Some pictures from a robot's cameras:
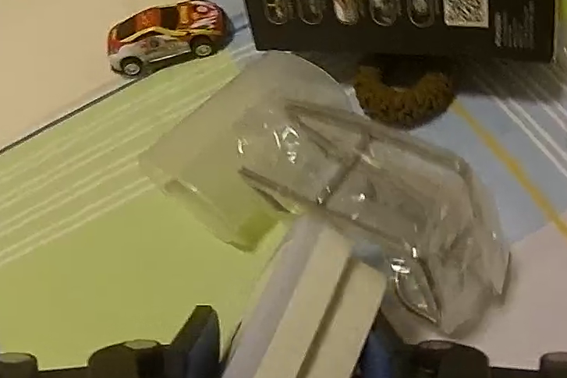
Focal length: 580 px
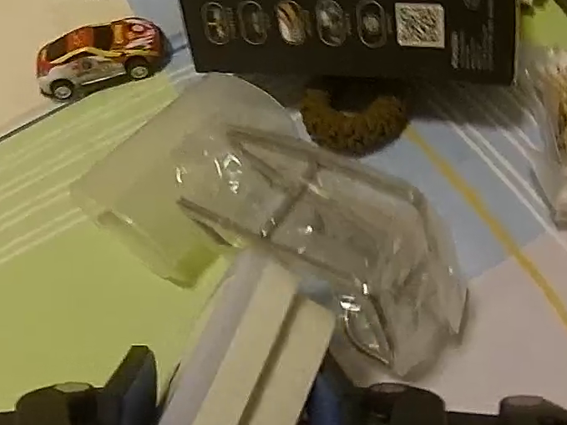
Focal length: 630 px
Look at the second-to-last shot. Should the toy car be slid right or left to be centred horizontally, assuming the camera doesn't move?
right
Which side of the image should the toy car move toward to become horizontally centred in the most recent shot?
right
